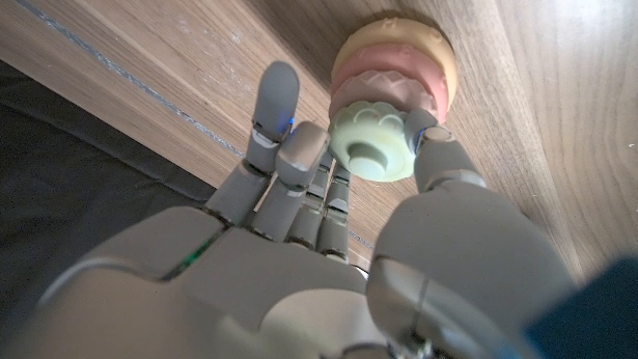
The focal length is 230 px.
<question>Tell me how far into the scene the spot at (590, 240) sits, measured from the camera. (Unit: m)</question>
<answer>0.262</answer>
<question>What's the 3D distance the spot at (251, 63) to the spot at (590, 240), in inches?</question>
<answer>16.2</answer>
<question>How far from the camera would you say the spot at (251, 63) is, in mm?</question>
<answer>223</answer>
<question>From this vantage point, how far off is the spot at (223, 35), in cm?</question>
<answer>20.9</answer>
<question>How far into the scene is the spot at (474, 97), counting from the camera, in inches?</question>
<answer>6.9</answer>
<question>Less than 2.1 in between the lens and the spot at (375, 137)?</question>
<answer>no</answer>
